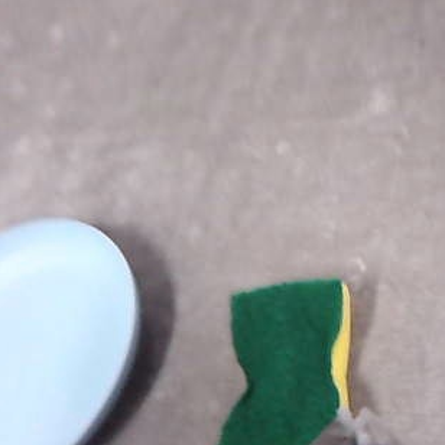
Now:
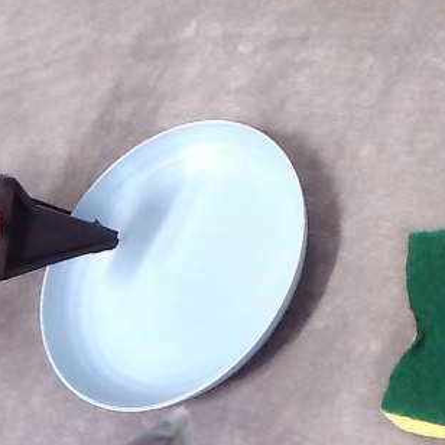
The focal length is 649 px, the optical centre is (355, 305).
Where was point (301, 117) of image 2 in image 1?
[132, 210]
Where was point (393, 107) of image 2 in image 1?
[215, 192]
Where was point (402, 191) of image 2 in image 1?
[228, 263]
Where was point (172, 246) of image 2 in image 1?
[9, 344]
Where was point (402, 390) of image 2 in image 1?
[234, 437]
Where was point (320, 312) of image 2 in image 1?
[159, 384]
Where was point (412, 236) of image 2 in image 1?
[234, 298]
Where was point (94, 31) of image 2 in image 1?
out of view
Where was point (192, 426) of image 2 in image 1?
out of view
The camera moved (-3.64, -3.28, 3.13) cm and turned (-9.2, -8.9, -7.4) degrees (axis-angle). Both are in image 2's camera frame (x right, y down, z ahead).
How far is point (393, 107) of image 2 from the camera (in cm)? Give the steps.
Same point in image 1: (215, 192)
Lens distortion: small
Corrected for the turn = (215, 192) rotated by (9.2, 8.9, 7.4) degrees = (337, 73)
Disparity in x = 337 - 393 = -56 px
Pixels from centre = 337 - 355 = -18 px
Depth = (focal length × move right - pixels from centre × move ahead) / disparity = (649 × (-3.64) - (-18) × 3.13) / (-56) = (-2362.36 - (-56.34)) / (-56) = -2306.02 / (-56) = 41.2 cm
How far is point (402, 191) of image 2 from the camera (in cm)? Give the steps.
Same point in image 1: (228, 263)
Lens distortion: small
Corrected for the turn = (228, 263) rotated by (9.2, 8.9, 7.4) degrees = (342, 148)
Disparity in x = 342 - 402 = -60 px
Pixels from centre = 342 - 355 = -13 px
Depth = (focal length × move right - pixels from centre × move ahead) / disparity = (649 × (-3.64) - (-13) × 3.13) / (-60) = (-2362.36 - (-40.69)) / (-60) = -2321.67 / (-60) = 38.7 cm
